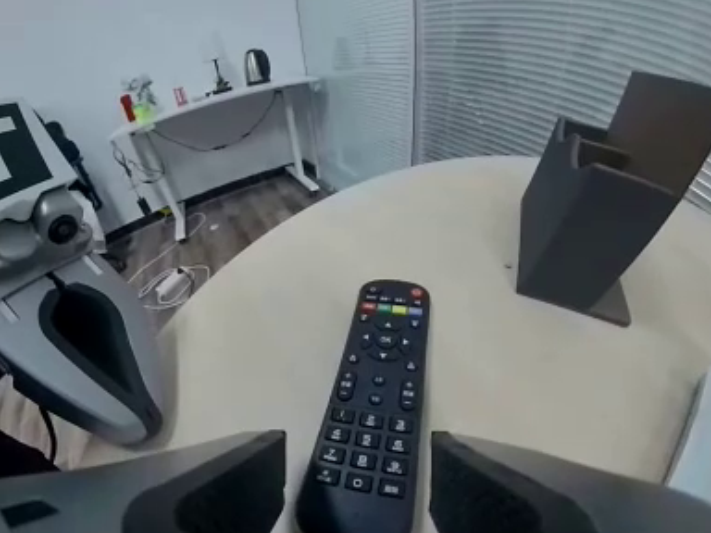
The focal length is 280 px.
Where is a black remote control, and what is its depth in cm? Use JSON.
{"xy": [356, 506], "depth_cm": 9.1}
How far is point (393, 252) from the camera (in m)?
0.227
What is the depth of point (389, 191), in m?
0.308
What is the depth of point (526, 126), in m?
0.625
